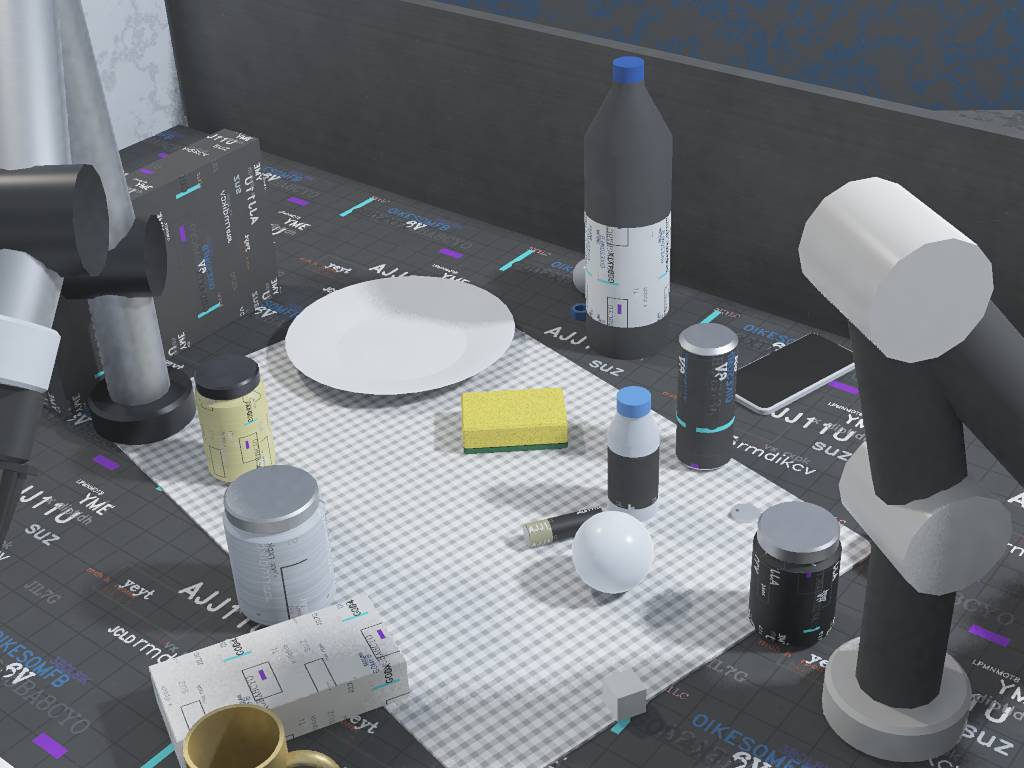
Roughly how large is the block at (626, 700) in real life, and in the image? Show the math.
True size ~ 3.4 cm
Edge pixels: (616, 673), (632, 716)
Size in the image = sqrt((632 - 616)**2 + (716 - 673)**2) = 46 px
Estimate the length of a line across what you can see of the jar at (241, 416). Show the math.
True size ~ 6.3 cm
Edge pixels: (200, 424), (268, 411)
Size in the image = sqrt((268 - 200)**2 + (424 - 411)**2) = 69 px
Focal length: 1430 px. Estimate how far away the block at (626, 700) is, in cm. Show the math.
Depth = focal length * true size / size in the image = 1430 * 3.4 / 46 = 105.7 cm
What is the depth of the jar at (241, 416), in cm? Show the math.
Depth = focal length * true size / size in the image = 1430 * 6.3 / 69 = 130.6 cm
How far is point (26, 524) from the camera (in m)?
1.32
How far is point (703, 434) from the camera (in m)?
1.31
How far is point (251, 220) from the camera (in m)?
1.59
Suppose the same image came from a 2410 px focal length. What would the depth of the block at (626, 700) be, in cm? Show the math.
Depth = focal length * true size / size in the image = 2410 * 3.4 / 46 = 178.1 cm
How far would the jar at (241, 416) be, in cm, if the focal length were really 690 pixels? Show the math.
Depth = focal length * true size / size in the image = 690 * 6.3 / 69 = 63.0 cm
